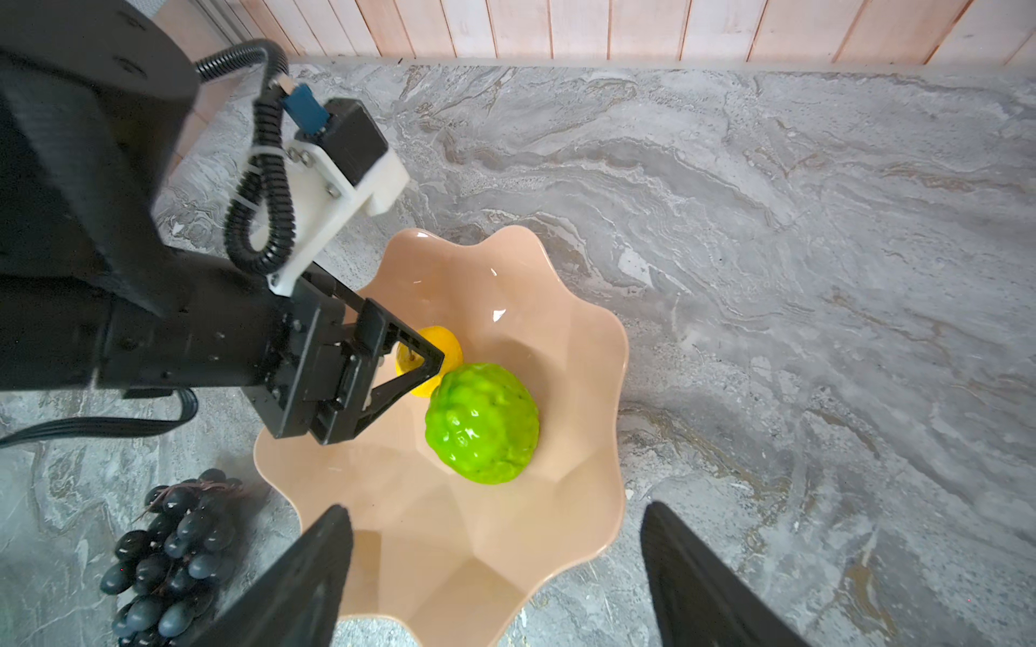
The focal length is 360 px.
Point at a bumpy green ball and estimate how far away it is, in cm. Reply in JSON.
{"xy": [483, 414], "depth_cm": 21.3}
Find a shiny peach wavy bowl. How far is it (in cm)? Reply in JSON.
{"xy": [458, 549], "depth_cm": 23.4}
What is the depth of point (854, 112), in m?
0.296
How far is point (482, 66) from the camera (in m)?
0.447
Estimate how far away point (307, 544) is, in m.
0.078
